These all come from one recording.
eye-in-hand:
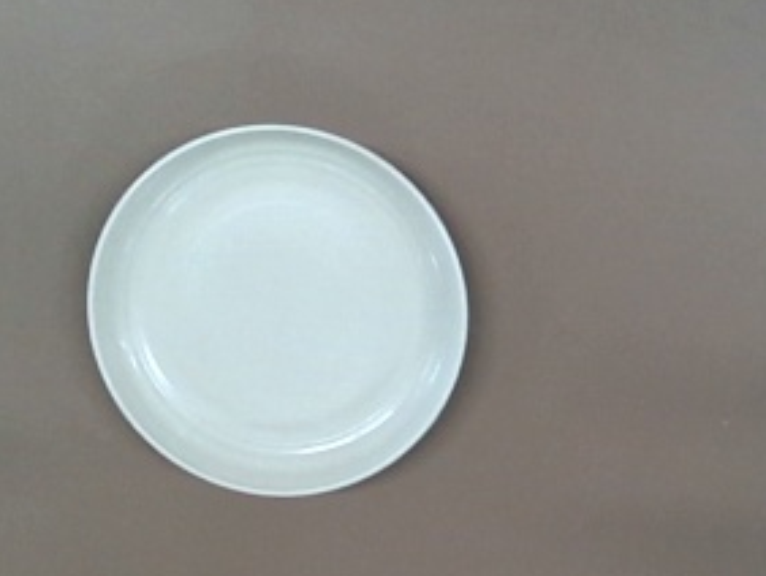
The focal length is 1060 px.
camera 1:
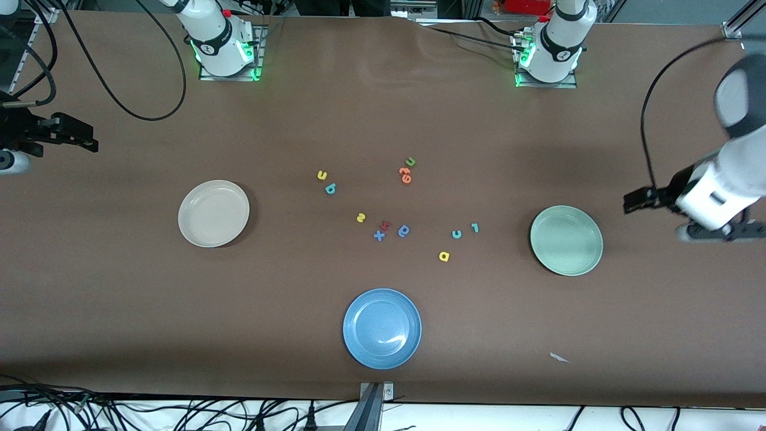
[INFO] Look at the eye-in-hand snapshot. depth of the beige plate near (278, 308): 572 millimeters
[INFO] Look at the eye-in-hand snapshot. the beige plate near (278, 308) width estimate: 201 millimeters
